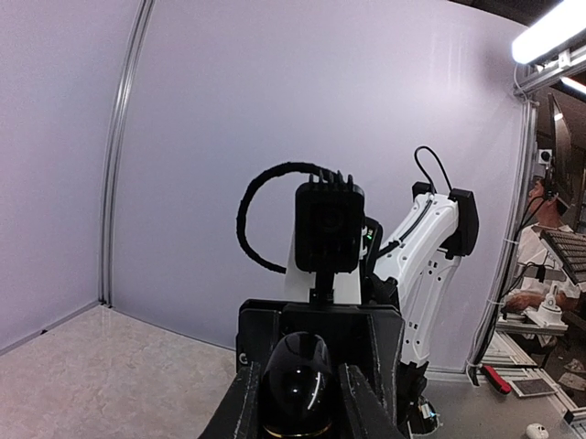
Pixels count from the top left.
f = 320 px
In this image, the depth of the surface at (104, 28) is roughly 60 cm.
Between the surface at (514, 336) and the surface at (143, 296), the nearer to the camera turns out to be the surface at (143, 296).
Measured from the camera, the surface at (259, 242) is 74 cm away.
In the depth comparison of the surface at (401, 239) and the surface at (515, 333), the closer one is the surface at (401, 239).
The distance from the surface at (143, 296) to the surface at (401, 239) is 73 cm.
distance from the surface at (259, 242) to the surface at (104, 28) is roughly 66 cm
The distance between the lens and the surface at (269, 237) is 74 cm.
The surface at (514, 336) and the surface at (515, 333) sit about 1 cm from each other.
